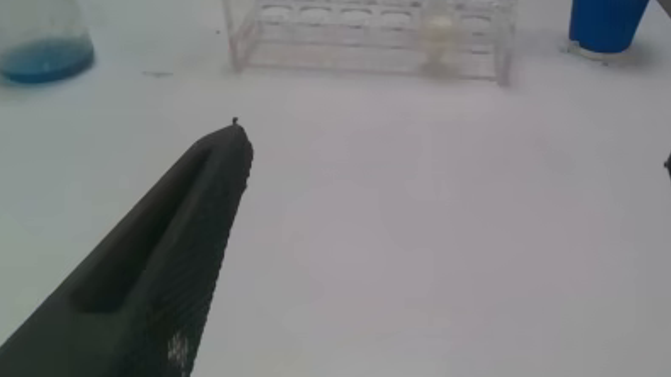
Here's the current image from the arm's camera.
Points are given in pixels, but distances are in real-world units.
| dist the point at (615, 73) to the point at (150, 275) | 19.0 inches |
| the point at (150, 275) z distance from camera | 3.4 inches |
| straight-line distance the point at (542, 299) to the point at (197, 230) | 9.5 inches |
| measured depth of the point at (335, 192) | 14.3 inches |
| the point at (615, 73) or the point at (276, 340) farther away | The point at (615, 73) |
